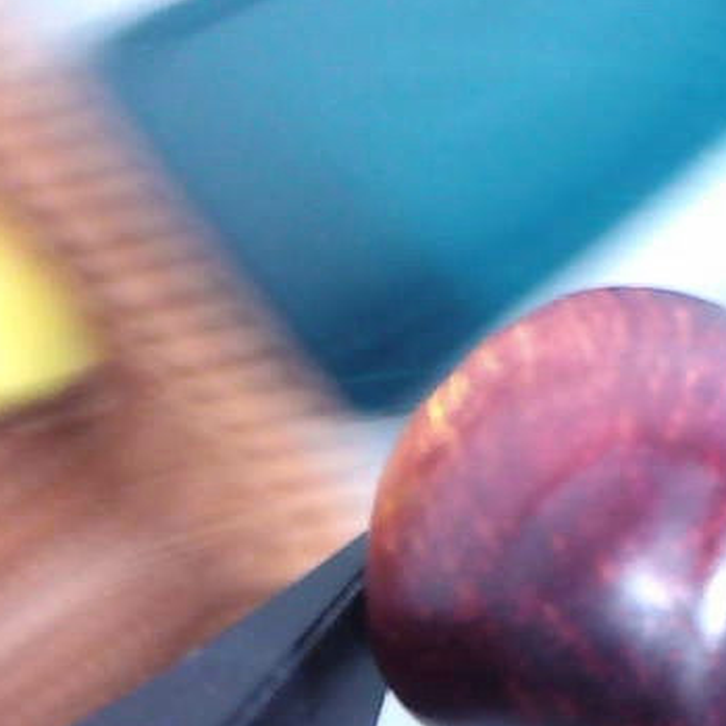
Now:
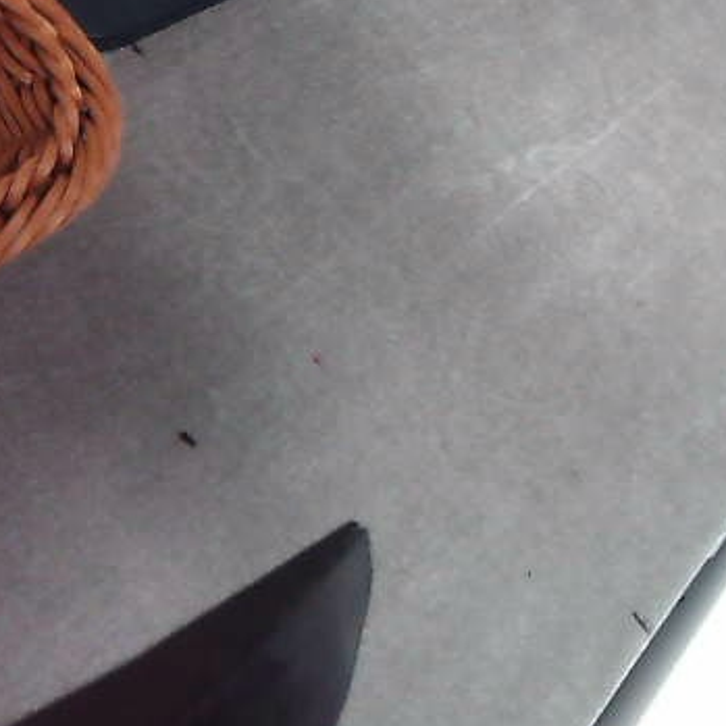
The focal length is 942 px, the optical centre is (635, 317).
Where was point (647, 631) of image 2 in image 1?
out of view
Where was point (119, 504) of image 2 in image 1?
out of view
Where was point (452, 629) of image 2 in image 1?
out of view
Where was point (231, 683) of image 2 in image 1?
on the gripper
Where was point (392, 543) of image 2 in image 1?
out of view
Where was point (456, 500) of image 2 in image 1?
out of view
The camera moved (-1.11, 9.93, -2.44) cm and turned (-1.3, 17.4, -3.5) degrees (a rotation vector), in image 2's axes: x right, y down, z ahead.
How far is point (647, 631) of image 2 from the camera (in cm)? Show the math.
In image 1: out of view, so can't triangulate
Depth by eye ≈ 32.9 cm
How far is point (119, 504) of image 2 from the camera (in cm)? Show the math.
In image 1: out of view, so can't triangulate
Depth by eye ≈ 25.7 cm
